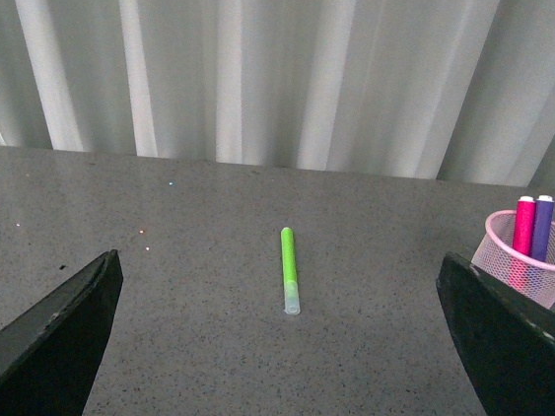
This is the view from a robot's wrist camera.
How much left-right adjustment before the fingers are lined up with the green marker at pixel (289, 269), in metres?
Around 0.049 metres to the right.
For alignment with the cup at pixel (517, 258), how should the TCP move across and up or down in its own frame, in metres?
It's 0.259 metres to the right and 0.180 metres down in the gripper's frame.
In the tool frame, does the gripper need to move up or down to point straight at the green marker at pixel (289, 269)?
It's down in the gripper's frame.
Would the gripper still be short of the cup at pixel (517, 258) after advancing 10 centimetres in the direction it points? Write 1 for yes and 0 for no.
1
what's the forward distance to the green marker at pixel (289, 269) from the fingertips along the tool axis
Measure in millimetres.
I'd say 271 millimetres.
